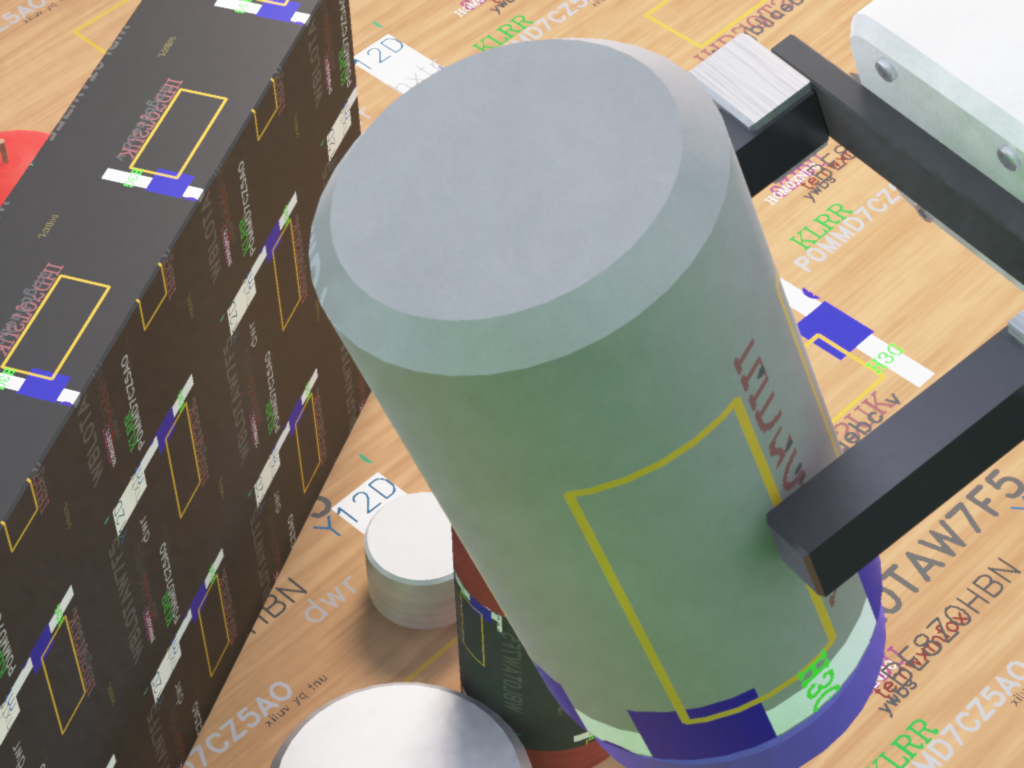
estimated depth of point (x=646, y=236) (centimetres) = 36.6
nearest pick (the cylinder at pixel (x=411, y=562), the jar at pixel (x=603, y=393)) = jar
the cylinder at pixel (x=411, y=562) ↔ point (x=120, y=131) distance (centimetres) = 18.7
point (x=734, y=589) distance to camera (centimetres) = 41.9
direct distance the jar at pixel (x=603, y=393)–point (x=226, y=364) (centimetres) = 39.4
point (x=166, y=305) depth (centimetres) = 69.5
